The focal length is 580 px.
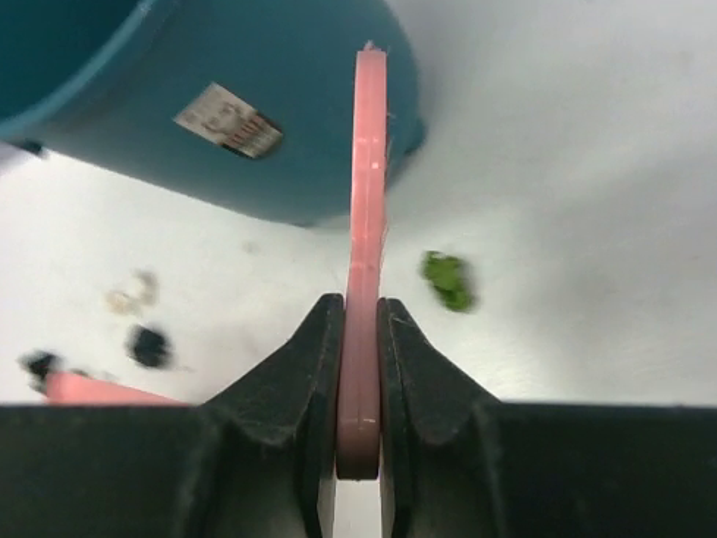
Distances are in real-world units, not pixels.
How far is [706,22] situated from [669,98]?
59 millimetres

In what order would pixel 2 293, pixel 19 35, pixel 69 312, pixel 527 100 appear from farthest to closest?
pixel 2 293 → pixel 69 312 → pixel 527 100 → pixel 19 35

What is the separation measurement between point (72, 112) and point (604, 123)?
1.097 ft

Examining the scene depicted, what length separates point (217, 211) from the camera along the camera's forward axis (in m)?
0.572

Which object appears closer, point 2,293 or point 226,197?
point 226,197

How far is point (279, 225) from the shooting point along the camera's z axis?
0.528m

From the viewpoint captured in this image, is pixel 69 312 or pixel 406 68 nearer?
pixel 406 68

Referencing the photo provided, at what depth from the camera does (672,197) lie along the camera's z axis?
1.196 feet

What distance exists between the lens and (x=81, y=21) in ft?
1.327

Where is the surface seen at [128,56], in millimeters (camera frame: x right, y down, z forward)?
(-96, -89, 238)

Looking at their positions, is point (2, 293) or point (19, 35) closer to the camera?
point (19, 35)

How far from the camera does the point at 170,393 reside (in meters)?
0.552

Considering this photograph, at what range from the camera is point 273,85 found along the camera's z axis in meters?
0.302

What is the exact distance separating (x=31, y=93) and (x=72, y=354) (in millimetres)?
352

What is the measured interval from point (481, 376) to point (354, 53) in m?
0.232

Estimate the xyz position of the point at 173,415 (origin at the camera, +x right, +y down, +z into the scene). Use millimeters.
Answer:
(-11, 9, 35)

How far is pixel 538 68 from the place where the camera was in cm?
43.0

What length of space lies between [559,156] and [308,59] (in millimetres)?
201

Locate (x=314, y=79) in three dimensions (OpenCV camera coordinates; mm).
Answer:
(-25, -107, 321)

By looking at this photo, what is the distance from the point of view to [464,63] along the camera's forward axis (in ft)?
1.524

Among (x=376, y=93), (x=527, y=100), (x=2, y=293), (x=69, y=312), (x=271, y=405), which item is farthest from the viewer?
(x=2, y=293)

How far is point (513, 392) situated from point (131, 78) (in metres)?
0.299

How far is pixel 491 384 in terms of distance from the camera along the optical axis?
40.1cm
